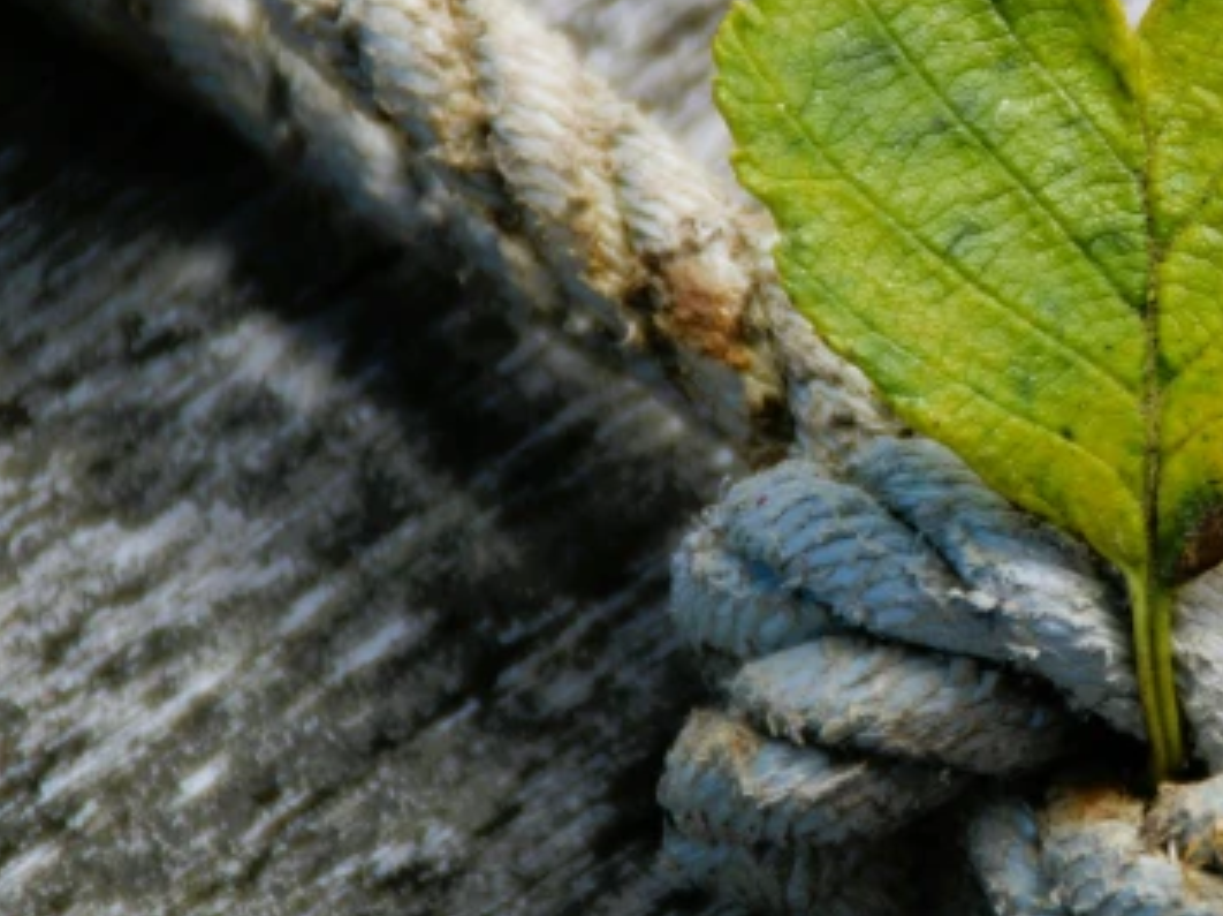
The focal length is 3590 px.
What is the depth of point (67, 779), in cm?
27.8
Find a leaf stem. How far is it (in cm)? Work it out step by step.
Location: (1155, 672)
Edges: (1145, 572), (1169, 779)
Size in pixels = √((1169 - 1145)² + (779 - 572)²) = 208 px
True size ≈ 1.5 cm
Depth = focal length · true size / size in pixels = 3590 · 1.5 / 208 = 25.9 cm
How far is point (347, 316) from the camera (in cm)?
29.2
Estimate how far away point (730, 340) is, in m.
0.27
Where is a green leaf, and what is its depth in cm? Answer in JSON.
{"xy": [1138, 191], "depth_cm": 25.1}
